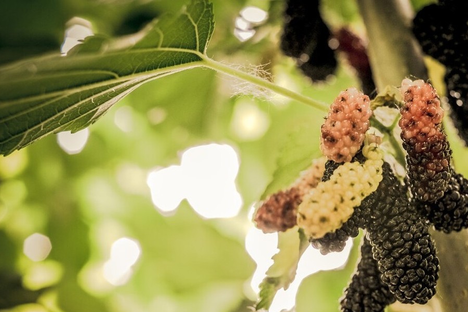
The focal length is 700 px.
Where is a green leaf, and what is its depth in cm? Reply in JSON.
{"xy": [281, 265], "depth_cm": 15.1}
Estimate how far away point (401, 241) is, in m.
0.13
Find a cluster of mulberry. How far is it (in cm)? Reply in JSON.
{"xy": [380, 202], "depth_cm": 13.5}
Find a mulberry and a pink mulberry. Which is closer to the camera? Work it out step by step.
Mulberry: pixel (460, 73), depth ≈ 16.7 cm
Pink mulberry: pixel (424, 141), depth ≈ 13.0 cm
Comparison: 13.0 < 16.7
Closer: pink mulberry
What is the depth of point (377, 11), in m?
0.18
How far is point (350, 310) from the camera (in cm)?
14.7
